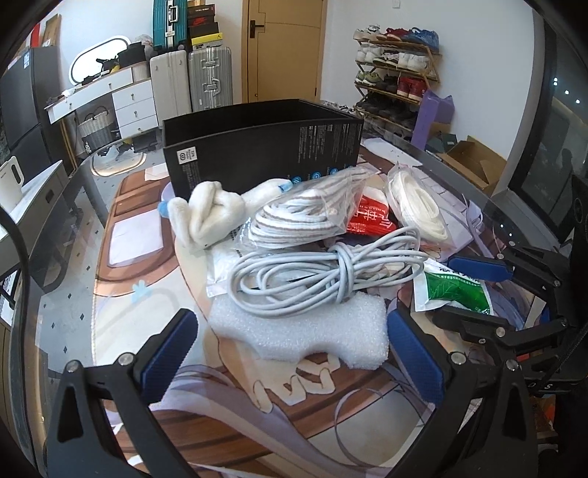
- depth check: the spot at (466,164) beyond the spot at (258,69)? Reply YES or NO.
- NO
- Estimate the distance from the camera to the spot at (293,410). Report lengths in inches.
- 3.6 in
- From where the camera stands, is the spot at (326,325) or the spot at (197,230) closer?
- the spot at (326,325)
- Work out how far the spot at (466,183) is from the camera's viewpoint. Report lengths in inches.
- 11.8 in
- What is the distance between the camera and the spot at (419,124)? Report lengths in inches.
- 44.8 in
